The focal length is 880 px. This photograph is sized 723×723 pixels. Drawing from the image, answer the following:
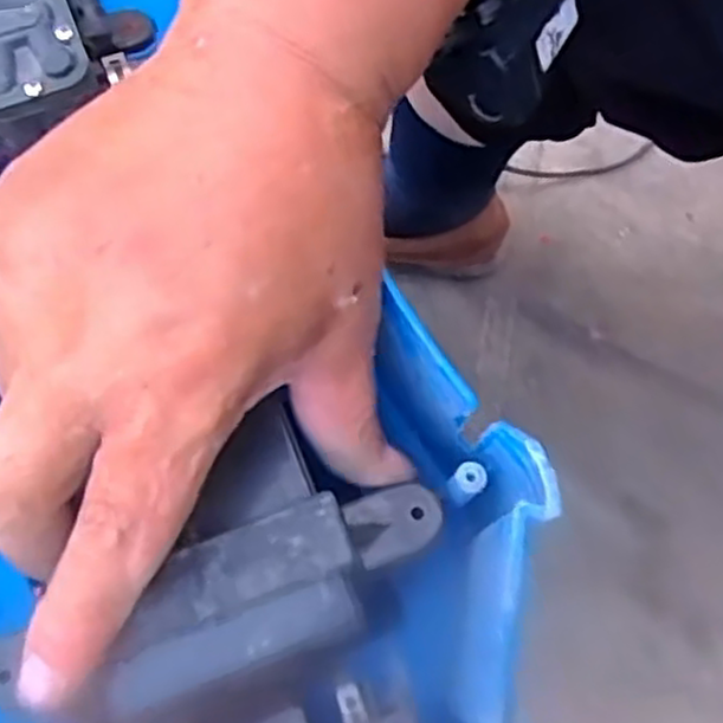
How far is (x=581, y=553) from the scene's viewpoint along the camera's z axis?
2.200 feet

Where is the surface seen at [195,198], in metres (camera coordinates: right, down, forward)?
(-0.038, -0.037, 0.194)

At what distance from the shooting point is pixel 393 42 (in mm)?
210

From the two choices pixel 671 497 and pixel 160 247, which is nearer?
pixel 160 247

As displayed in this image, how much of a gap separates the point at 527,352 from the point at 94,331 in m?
0.54

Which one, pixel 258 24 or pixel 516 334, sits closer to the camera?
pixel 258 24

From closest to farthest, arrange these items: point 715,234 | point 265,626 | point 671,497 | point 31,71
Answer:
point 265,626 < point 31,71 < point 671,497 < point 715,234

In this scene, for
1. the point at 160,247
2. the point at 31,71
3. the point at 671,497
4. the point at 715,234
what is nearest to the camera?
the point at 160,247

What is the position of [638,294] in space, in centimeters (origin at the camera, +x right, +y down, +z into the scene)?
(22.5, -5.7, 72.3)

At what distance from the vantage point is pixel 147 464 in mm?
197

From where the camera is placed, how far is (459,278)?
705 mm

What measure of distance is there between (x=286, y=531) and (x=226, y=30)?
126 mm

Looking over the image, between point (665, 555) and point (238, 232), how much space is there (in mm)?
560

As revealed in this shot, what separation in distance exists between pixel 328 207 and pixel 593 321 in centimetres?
54.1

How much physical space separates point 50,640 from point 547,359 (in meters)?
0.54

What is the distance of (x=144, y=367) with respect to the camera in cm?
19.3

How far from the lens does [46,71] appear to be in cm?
27.7

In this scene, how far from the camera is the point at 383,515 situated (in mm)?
253

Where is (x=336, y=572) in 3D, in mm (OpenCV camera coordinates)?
(-7, 51, 227)

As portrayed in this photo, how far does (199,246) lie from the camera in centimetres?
19.3

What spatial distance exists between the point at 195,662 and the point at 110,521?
0.151 ft

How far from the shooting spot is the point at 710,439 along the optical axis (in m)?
0.68

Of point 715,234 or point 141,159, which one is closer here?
point 141,159
